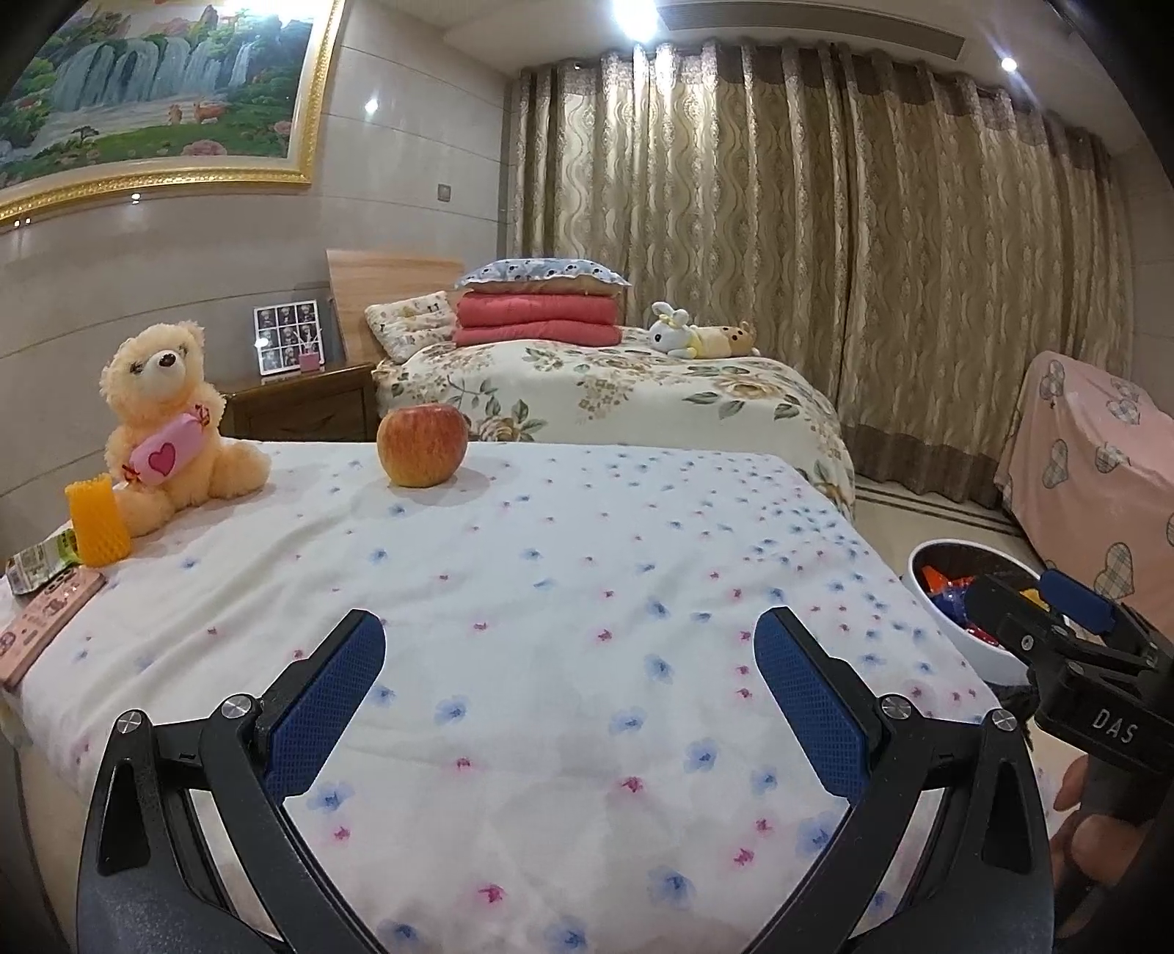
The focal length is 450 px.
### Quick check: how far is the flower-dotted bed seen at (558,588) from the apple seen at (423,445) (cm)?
20.1 centimeters

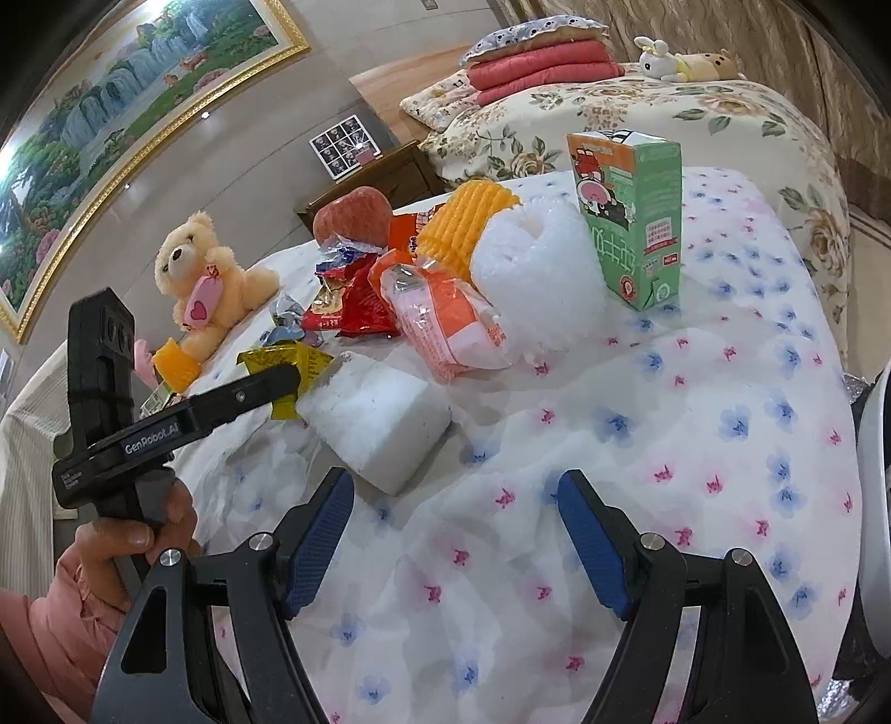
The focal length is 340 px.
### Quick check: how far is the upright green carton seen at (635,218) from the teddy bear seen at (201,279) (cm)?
52.4 centimeters

